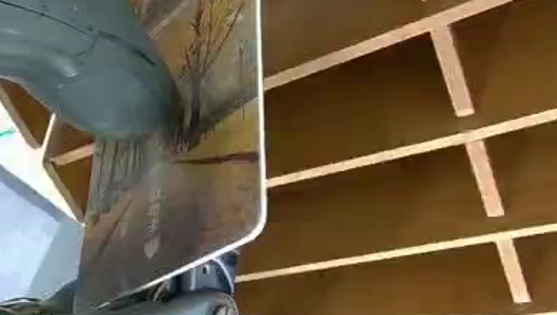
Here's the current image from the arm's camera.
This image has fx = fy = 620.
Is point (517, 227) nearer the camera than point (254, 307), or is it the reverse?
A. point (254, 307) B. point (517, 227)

B. point (517, 227)

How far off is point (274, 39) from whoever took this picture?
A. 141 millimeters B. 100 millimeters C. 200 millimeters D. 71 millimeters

A. 141 millimeters

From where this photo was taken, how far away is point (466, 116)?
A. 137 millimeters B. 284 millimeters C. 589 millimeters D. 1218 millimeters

A. 137 millimeters

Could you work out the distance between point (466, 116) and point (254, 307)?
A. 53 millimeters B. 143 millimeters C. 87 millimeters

C. 87 millimeters

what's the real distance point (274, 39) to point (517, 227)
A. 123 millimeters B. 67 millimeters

B. 67 millimeters

